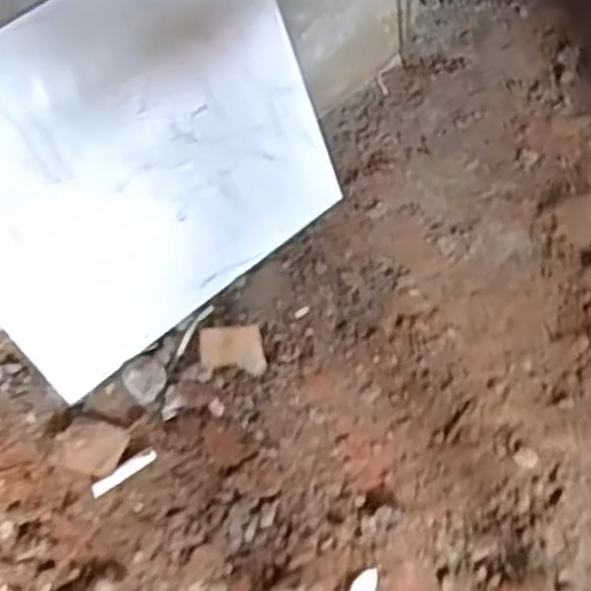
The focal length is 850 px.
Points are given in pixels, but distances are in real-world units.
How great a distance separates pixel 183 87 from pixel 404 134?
0.529 m

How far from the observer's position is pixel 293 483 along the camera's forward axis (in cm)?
135.2

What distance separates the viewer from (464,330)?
1.438 meters

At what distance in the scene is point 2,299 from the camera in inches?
48.98

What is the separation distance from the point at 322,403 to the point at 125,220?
429 mm

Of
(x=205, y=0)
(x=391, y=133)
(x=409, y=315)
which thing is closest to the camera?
(x=205, y=0)

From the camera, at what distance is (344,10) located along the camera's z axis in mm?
1449

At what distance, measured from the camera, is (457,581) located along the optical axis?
50.10 inches

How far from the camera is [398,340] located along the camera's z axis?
4.696 ft

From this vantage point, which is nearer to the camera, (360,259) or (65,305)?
(65,305)

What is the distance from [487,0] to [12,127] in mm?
1036

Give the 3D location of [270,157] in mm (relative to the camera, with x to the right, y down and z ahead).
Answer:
(-41, -224, 1374)

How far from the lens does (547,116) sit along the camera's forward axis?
1.587 metres

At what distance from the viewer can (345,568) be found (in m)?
1.277

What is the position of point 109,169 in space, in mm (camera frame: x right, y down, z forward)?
(-262, -179, 1213)

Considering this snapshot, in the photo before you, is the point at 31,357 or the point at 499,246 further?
the point at 499,246

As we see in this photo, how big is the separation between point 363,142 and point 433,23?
12.04 inches

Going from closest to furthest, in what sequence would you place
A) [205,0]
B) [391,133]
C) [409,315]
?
[205,0], [409,315], [391,133]

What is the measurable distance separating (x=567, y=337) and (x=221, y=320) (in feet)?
1.919

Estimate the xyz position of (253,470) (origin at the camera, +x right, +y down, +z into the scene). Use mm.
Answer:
(-64, 274, 1357)

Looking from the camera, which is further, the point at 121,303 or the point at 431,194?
the point at 431,194

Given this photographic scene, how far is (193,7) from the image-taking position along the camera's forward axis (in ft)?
3.815

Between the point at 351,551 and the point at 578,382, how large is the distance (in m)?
0.462
